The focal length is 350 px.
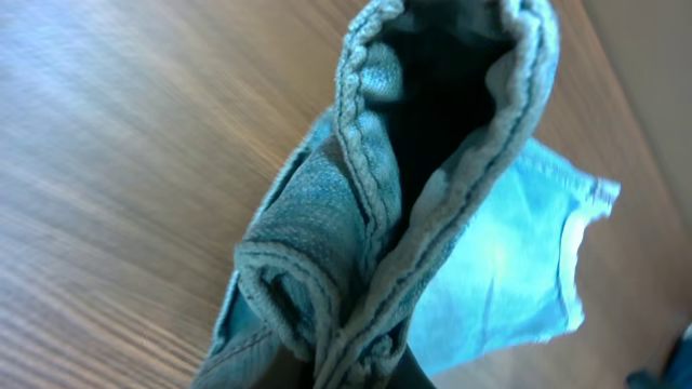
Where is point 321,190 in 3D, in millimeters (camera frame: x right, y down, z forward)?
(-6, -1, 88)

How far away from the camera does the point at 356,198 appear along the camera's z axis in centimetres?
8.9

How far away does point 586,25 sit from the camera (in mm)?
404

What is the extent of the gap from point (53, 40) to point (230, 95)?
0.307 ft

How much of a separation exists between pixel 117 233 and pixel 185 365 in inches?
3.87

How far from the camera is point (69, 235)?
19.6cm

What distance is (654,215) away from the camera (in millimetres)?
530

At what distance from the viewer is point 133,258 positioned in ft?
0.695

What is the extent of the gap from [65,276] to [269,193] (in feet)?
0.413

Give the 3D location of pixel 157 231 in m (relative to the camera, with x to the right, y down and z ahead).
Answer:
(-0.117, 0.022, 0.216)

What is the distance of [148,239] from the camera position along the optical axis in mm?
215

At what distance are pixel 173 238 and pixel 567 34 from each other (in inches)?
17.54

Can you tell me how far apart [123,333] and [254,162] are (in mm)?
133

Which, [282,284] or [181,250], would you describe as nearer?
[282,284]

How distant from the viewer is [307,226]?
8.0cm

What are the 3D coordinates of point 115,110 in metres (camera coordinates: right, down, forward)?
(-0.134, -0.049, 0.201)

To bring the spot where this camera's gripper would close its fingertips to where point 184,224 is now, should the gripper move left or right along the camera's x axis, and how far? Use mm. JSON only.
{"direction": "left", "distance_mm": 103}

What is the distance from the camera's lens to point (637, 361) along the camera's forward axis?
1.802ft

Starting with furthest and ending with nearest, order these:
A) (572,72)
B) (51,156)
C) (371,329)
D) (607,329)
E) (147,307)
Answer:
(607,329) > (572,72) > (147,307) > (51,156) > (371,329)

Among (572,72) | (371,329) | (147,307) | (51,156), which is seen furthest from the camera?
(572,72)

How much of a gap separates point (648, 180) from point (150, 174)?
63.5 centimetres

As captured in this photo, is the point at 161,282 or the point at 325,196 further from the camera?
the point at 161,282

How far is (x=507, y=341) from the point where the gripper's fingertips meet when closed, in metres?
0.353

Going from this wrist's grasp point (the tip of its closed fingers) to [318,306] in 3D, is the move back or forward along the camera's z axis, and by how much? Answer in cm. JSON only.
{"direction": "back", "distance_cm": 2.3}

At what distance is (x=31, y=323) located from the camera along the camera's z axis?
0.629 ft

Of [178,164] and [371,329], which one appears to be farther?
[178,164]

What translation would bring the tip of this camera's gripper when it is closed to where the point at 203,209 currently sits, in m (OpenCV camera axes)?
(-0.092, -0.025, 0.133)
